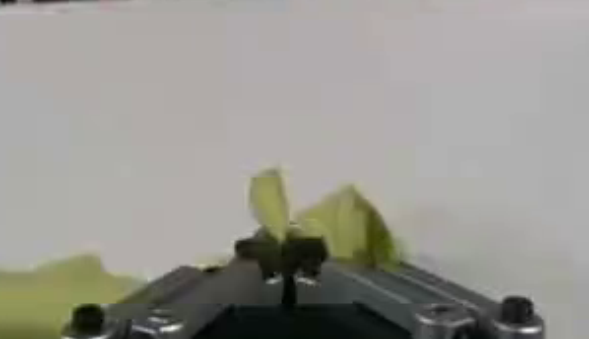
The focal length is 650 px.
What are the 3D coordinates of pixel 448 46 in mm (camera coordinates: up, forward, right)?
(95, 501, 118)

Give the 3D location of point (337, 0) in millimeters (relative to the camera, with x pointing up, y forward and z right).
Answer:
(150, 574, 38)

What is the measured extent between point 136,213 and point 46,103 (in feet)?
0.51

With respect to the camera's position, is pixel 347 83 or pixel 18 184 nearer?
pixel 18 184

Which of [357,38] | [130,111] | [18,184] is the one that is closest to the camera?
[18,184]

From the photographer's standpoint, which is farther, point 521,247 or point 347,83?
point 347,83

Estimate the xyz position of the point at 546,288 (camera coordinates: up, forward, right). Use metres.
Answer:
(-0.055, 0.315, 0.117)

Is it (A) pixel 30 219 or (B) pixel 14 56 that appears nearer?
(A) pixel 30 219

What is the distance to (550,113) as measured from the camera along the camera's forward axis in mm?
426

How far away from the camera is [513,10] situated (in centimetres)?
54.0

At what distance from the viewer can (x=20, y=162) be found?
41.3 cm

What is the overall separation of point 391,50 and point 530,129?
0.13 meters

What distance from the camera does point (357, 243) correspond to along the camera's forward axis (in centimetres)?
32.1

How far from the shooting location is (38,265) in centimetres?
34.3

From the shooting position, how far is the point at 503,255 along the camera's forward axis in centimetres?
33.3

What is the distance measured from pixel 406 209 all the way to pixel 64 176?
0.682ft

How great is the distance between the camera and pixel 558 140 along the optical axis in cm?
40.3

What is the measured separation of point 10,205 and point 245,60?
20.7cm

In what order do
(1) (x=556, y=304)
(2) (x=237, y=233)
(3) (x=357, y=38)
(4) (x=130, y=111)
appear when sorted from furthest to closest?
(3) (x=357, y=38), (4) (x=130, y=111), (2) (x=237, y=233), (1) (x=556, y=304)

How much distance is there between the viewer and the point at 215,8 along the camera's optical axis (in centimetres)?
57.8

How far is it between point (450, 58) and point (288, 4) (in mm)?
163

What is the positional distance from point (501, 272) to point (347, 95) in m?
0.18

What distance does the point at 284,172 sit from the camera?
392 millimetres
